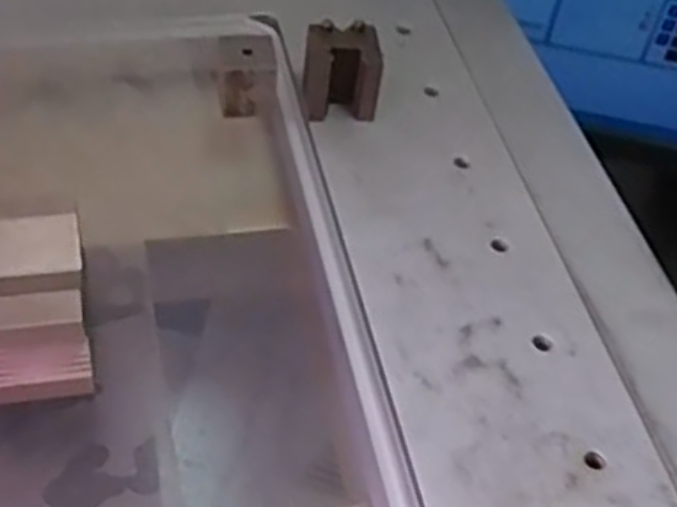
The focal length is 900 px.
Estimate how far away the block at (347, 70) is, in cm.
41.0
